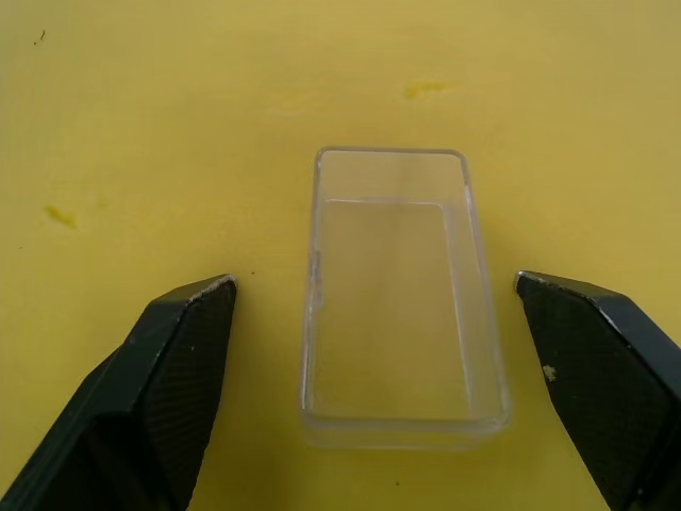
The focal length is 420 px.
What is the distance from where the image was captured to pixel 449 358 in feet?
0.30

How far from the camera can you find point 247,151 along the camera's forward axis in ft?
0.40

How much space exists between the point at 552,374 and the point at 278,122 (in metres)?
0.10

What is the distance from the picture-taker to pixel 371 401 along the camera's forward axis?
0.276ft

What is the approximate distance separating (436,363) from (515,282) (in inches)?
1.13

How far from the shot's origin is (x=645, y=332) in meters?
0.07

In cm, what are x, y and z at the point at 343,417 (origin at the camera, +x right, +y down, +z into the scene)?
(0.0, 3.2, 8.2)

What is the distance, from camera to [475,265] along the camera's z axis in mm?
103

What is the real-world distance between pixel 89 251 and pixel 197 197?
3.0cm

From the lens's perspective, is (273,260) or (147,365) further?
(273,260)

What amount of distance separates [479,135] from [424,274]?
0.175 ft

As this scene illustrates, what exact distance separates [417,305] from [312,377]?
0.03 metres

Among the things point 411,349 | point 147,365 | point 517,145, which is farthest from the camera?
point 517,145

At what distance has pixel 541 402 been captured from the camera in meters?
0.08

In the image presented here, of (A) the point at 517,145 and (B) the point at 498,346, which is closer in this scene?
(B) the point at 498,346

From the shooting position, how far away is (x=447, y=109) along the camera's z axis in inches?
5.29

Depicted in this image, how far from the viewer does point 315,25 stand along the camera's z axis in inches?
6.20

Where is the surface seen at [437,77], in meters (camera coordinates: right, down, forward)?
(0.033, -0.061, 0.143)

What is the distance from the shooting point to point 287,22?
158mm

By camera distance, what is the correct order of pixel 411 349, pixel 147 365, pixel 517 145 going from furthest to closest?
pixel 517 145 → pixel 411 349 → pixel 147 365

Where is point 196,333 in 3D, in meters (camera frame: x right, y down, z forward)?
(-0.026, 0.015, 0.075)

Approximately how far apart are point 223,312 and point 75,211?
0.179ft

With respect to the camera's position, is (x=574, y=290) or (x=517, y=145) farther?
(x=517, y=145)
